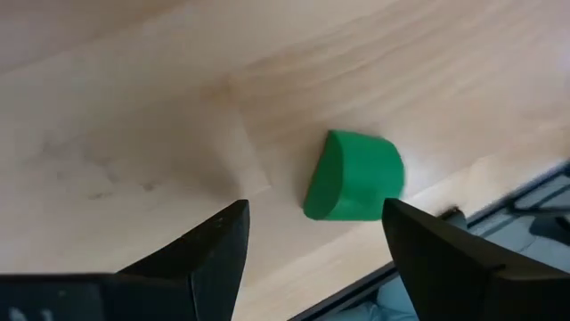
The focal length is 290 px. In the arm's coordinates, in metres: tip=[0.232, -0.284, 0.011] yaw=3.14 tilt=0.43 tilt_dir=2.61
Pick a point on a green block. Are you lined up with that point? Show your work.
Green block: pixel (359, 172)
Spot straight below the gripper: (295, 187)
Gap right in the picture: about 0.018 m
Gap up in the picture: about 0.014 m
Picture right, in the arm's axes = (cos(yaw), sin(yaw)) = (cos(3.14), sin(3.14)) = (-1.000, 0.002)
Picture up, in the arm's axes = (-sin(yaw), cos(yaw)) = (-0.002, -1.000)
Move = gap right * picture right + gap up * picture up = 0.018 * (-1.000, 0.002) + 0.014 * (-0.002, -1.000) = (-0.018, -0.014) m
New position = tip + move = (0.232, -0.284) + (-0.018, -0.014) = (0.214, -0.298) m
Distance to move = sqrt((-0.018)^2 + (-0.014)^2) = 0.023 m
Lined up (within 0.02 m)? 0.023 >= 0.02, so no
